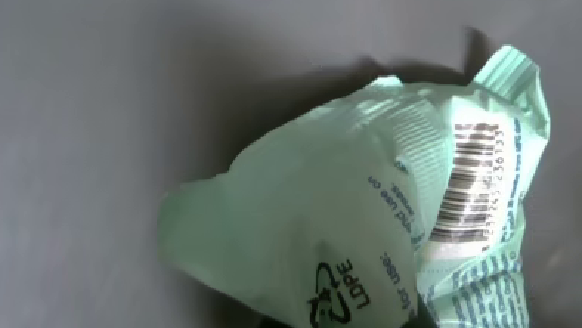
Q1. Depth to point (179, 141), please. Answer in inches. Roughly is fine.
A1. 4 inches

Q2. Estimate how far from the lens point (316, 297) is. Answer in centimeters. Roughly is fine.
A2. 8 centimeters

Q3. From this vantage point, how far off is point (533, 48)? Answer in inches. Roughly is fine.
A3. 4 inches

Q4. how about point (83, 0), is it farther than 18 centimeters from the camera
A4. nope

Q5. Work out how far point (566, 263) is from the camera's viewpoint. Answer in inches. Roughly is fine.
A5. 5 inches

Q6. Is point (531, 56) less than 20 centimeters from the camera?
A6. yep

